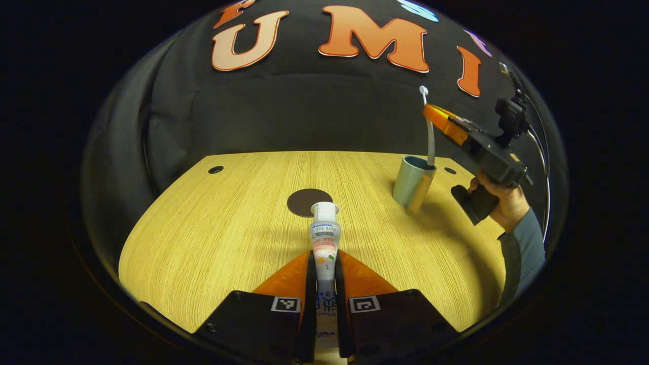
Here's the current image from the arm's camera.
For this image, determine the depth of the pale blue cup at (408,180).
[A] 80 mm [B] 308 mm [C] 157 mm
B
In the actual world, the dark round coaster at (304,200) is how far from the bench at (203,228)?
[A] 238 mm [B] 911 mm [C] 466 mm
A
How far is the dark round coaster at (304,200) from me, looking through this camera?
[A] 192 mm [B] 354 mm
B
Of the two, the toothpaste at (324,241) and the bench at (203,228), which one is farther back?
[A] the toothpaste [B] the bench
B
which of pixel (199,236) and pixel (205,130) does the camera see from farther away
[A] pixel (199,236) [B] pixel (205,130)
B
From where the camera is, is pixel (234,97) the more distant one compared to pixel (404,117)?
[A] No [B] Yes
A
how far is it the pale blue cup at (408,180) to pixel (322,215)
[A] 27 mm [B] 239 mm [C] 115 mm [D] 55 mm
B
